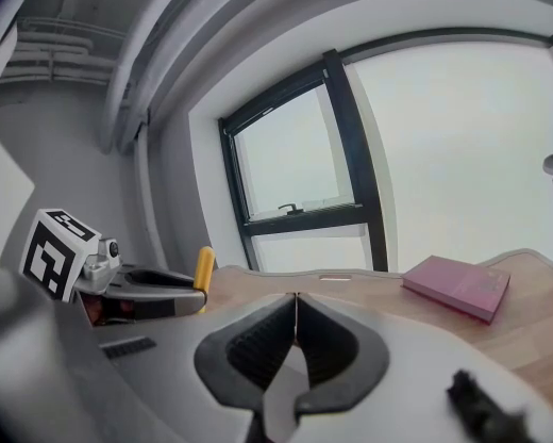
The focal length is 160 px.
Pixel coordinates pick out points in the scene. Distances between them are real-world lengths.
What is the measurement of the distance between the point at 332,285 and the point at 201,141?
118.3cm

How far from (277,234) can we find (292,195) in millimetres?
302

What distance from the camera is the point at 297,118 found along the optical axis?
0.865 m

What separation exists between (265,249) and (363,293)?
0.905m

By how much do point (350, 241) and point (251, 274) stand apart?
0.554m

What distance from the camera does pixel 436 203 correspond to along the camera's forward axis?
0.554m

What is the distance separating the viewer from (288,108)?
2.875ft

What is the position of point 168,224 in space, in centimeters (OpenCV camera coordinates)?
(-102.9, 3.3, 141.0)

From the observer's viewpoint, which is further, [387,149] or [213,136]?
[213,136]

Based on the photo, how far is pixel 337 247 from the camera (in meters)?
0.888

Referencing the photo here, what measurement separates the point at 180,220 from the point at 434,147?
1.757 metres

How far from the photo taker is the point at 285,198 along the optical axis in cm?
104.8

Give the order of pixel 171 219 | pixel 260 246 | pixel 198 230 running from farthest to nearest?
1. pixel 171 219
2. pixel 260 246
3. pixel 198 230

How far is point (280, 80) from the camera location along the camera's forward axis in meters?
0.813

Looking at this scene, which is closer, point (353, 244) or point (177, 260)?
point (353, 244)

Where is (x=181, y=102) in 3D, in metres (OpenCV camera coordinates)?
(-0.769, -0.903, 0.995)

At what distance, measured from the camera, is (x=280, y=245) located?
113.4cm

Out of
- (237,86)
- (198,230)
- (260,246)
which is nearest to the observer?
(237,86)

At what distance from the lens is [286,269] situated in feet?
3.780

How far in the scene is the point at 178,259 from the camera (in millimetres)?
1439

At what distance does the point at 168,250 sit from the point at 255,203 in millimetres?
960

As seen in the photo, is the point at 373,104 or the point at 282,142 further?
the point at 282,142

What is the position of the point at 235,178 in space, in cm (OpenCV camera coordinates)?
(-31.1, -32.1, 117.7)
